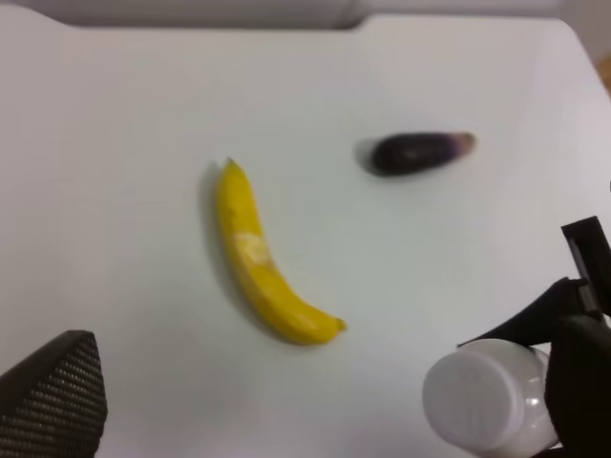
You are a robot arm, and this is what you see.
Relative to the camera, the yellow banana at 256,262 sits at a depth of 49.0 centimeters.
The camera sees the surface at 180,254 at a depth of 49.7 centimeters.
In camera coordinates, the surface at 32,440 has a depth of 9.3 centimeters.
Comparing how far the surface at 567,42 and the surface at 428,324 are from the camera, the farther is the surface at 567,42.
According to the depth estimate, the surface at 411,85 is 69.5 centimeters from the camera.
